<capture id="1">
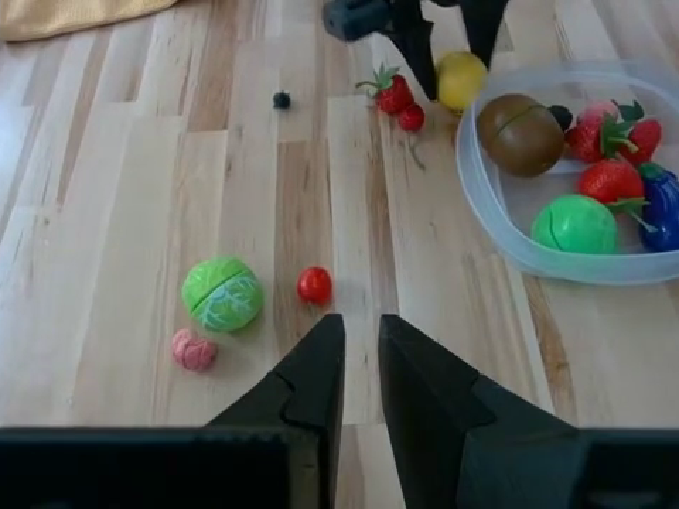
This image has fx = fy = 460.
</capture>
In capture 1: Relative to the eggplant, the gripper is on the left.
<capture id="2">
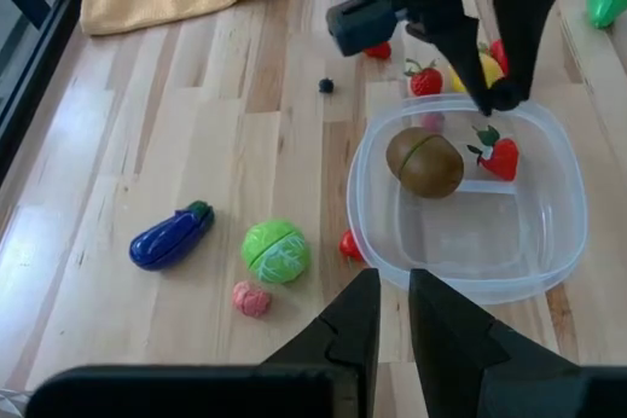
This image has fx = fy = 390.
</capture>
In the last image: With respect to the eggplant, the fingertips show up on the right side of the frame.
